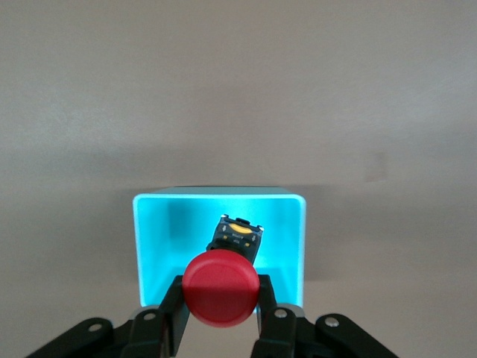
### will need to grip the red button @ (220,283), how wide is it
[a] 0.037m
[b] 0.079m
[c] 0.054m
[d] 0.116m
a

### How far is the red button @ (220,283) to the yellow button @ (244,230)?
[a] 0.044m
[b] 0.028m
a

